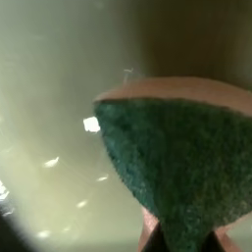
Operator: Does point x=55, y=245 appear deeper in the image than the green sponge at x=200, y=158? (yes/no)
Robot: yes
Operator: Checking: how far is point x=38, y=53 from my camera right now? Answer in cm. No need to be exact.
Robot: about 11 centimeters
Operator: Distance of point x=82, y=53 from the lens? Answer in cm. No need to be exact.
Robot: about 11 centimeters
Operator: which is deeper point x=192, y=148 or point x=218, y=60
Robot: point x=218, y=60
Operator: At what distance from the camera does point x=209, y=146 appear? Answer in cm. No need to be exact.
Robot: about 8 centimeters
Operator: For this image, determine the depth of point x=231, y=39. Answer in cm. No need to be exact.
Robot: about 10 centimeters
